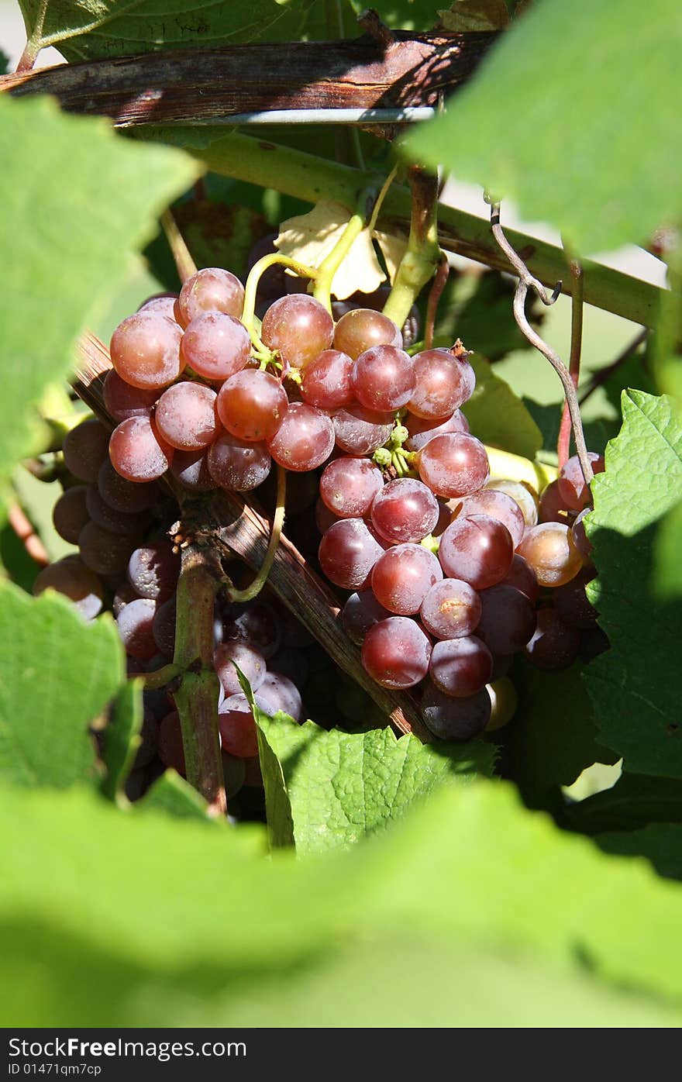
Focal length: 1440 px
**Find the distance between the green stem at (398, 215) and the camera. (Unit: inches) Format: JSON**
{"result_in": 14.2}

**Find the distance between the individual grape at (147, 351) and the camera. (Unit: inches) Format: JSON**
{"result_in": 11.9}

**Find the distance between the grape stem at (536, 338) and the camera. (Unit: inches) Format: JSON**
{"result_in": 12.6}

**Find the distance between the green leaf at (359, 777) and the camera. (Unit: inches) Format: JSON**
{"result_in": 12.4}

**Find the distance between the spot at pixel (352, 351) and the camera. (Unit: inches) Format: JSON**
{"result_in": 12.4}

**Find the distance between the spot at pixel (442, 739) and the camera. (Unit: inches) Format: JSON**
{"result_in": 12.6}

